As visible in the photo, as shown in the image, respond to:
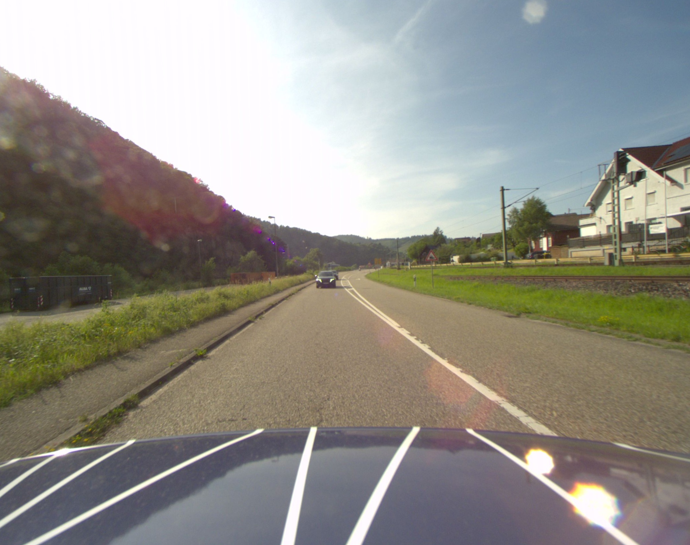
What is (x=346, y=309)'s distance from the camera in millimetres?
13528

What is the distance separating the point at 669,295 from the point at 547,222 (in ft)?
176

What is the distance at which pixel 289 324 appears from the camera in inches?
378

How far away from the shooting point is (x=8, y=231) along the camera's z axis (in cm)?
6780

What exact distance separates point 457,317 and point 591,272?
12.5m

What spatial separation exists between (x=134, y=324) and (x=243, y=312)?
4.70 meters

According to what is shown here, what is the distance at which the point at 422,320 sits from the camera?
1050 centimetres

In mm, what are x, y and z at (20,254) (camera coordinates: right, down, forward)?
(-82700, -4685, 68547)

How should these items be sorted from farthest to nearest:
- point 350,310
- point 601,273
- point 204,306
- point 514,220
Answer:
point 514,220 > point 601,273 > point 350,310 > point 204,306

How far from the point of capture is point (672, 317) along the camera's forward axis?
905 centimetres

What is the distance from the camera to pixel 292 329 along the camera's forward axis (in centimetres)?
892

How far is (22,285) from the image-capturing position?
20225 mm

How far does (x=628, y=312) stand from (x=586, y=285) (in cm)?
383

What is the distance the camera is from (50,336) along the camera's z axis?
5978 millimetres

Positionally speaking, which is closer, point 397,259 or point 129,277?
point 129,277

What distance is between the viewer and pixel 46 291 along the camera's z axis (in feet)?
68.0

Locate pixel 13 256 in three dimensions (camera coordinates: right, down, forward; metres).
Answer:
(-82.83, -3.99, 66.93)

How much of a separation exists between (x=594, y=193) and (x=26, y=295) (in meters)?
58.9

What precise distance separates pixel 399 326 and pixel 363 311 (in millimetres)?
3536

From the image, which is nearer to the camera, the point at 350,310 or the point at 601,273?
the point at 350,310

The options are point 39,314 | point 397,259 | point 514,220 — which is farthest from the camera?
point 397,259

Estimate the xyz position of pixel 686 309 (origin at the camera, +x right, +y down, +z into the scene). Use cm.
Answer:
(899, 100, 913)

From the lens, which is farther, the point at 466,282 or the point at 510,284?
the point at 466,282
